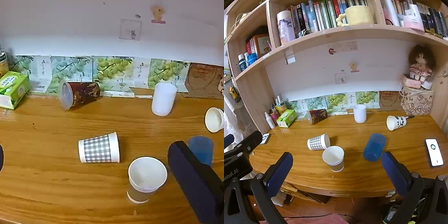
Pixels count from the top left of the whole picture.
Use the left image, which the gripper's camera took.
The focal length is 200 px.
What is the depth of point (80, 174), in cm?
41.2
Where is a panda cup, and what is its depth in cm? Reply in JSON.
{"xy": [219, 119], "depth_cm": 46.7}
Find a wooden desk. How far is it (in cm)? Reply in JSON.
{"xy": [34, 180], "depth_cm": 39.3}
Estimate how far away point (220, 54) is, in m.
0.63
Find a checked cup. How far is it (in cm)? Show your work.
Location: (99, 147)
Edges: (78, 149), (119, 147)
Size in pixels = √((119 - 78)² + (149 - 147)²) = 41 px
Physical size ≈ 8.6 cm
Distance from the camera = focal length × physical size / size in pixels = 200 × 8.6 / 41 = 42.0 cm
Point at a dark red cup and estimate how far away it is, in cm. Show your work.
Location: (80, 95)
Edges: (58, 94), (99, 96)
Size in pixels = √((99 - 58)² + (96 - 94)²) = 41 px
Physical size ≈ 12.8 cm
Distance from the camera = focal length × physical size / size in pixels = 200 × 12.8 / 41 = 62.4 cm
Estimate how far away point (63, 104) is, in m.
0.61
